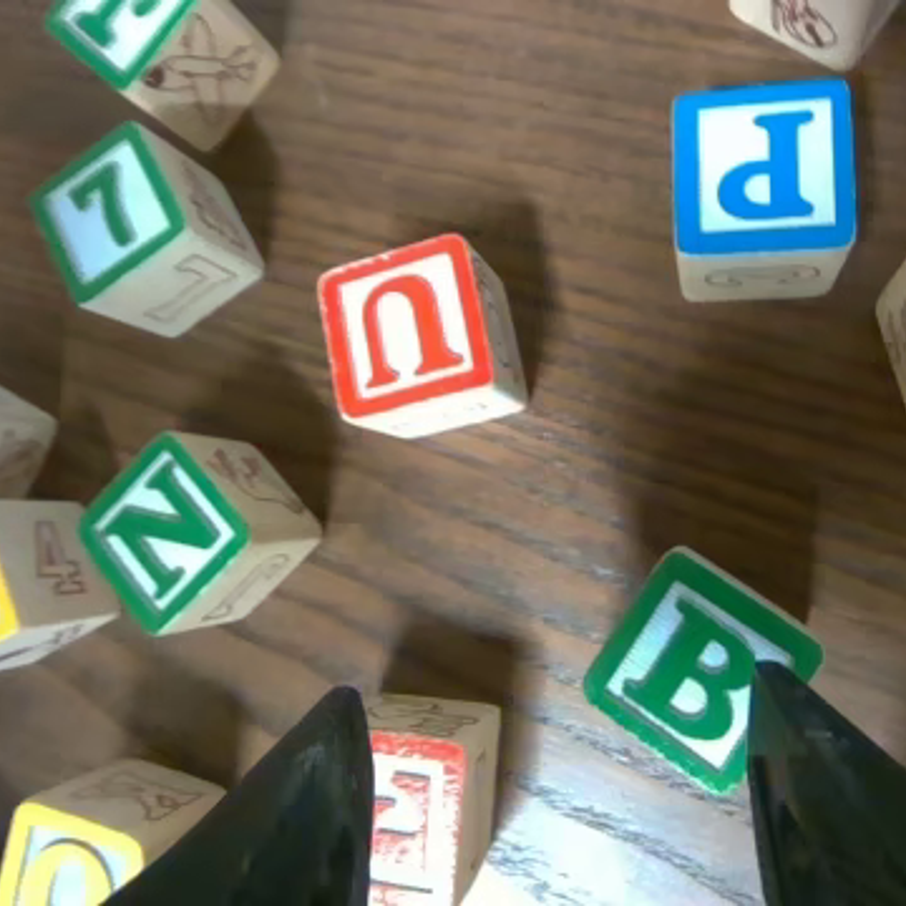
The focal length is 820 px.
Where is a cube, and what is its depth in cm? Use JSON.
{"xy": [670, 678], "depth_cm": 13.4}
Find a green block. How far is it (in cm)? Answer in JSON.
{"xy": [167, 529], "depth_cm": 15.7}
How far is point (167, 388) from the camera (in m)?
0.194
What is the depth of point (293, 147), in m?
0.194
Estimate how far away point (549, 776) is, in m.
0.166
